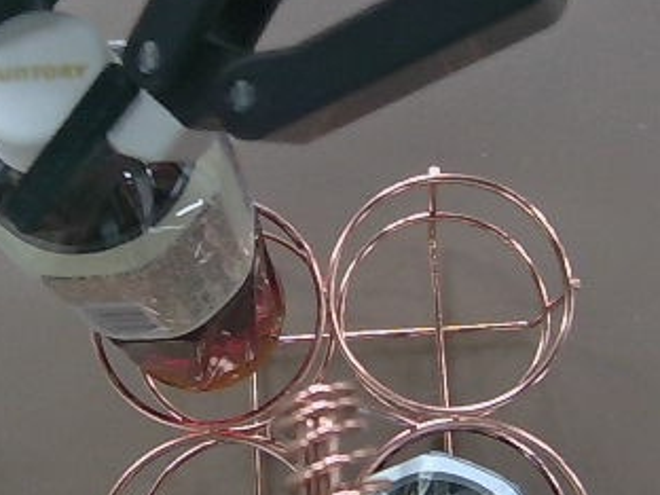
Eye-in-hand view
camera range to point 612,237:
46.6cm
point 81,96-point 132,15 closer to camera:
Point 81,96
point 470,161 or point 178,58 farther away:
Point 470,161
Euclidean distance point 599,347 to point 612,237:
5.2cm
